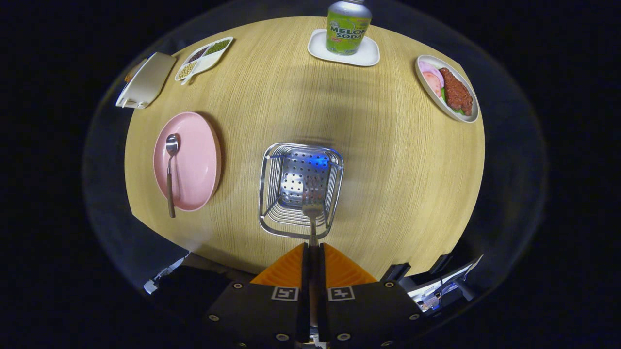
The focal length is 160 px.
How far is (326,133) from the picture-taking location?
0.230 metres

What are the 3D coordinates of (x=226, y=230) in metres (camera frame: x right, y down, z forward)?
(-0.179, 0.116, 0.273)

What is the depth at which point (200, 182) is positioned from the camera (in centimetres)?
24.6

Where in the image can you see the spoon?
[170,170]

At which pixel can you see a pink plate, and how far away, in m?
[194, 160], 0.238 m

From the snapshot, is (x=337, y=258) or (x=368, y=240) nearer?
(x=337, y=258)

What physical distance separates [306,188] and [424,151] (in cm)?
21.5

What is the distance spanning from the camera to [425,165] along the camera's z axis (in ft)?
0.758

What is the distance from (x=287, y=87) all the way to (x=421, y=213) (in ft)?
1.155

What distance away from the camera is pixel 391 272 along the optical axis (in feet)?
0.892

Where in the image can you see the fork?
[312, 213]

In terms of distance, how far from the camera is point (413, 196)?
24.3 centimetres

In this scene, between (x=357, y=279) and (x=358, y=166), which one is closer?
(x=357, y=279)

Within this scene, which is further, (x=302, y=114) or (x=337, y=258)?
(x=302, y=114)

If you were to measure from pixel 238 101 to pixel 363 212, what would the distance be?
30.6cm

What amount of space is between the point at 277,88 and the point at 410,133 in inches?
9.37

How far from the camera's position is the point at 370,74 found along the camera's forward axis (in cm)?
20.5

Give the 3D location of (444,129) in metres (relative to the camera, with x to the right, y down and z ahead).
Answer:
(0.249, -0.113, 0.214)

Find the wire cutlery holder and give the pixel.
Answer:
(301, 188)

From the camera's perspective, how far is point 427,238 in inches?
10.35

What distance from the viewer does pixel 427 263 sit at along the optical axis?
28.4cm
